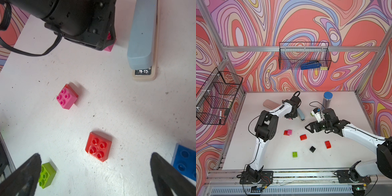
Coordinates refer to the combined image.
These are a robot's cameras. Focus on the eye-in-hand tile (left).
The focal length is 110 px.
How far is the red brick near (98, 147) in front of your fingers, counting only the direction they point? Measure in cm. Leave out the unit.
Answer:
8.1
